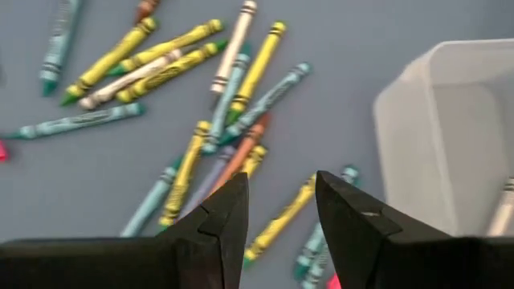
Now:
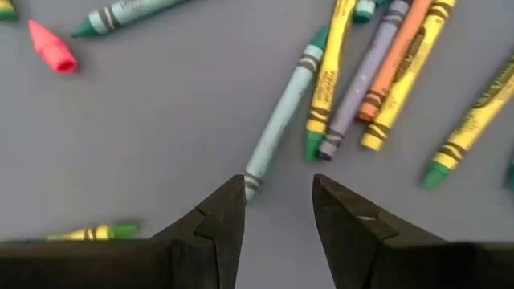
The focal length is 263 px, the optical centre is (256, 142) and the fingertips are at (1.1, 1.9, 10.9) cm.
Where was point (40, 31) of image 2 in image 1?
out of view
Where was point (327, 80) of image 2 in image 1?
[176, 191]
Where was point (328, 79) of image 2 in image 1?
[177, 191]
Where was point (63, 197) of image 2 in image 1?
out of view
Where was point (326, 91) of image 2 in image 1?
[175, 199]
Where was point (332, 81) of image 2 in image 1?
[180, 192]
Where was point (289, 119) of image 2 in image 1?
[148, 213]
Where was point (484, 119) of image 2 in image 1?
[277, 227]
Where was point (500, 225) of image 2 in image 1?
out of view
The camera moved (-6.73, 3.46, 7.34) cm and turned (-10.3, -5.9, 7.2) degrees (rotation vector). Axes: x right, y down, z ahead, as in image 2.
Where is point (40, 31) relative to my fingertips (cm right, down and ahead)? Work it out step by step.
Same point in image 1: out of view, so can't triangulate
Depth by eye ≈ 11.9 cm
Right of the camera = (x − centre x) × depth / focal length = (40 − 256) × 11.9 / 263 = -9.8 cm
Down from the camera = (y − centre y) × depth / focal length = (31 − 142) × 11.9 / 263 = -5.0 cm
Offset = (right, down, depth) − fingertips = (-9.8, -5.0, 11.9) − (1.1, 1.9, 10.9) = (-10.9, -6.9, 1.0) cm
Between the fingers? no
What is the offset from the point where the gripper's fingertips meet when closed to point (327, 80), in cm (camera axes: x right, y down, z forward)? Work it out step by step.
Same point in image 1: (176, 191)
Lens distortion: small
Without the rotation = (176, 191) rotated by (10.3, 5.9, -7.2) degrees = (210, 150)
Disparity in x = 210 − 327 = -117 px
Pixels from centre = 210 − 256 = -46 px
Depth = (focal length × move right − pixels from centre × move ahead) / disparity = (263 × (-6.73) − (-46) × 7.34) / (-117) = (-1769.99 − (-337.64)) / (-117) = -1432.35 / (-117) = 12.2 cm
Right of the camera = (x − centre x) × depth / focal length = (327 − 256) × 12.2 / 263 = 3.3 cm
Down from the camera = (y − centre y) × depth / focal length = (80 − 142) × 12.2 / 263 = -2.9 cm
Offset = (right, down, depth) − fingertips = (3.3, -2.9, 12.2) − (1.1, 1.9, 10.9) = (2.2, -4.8, 1.3) cm
Between the fingers? no
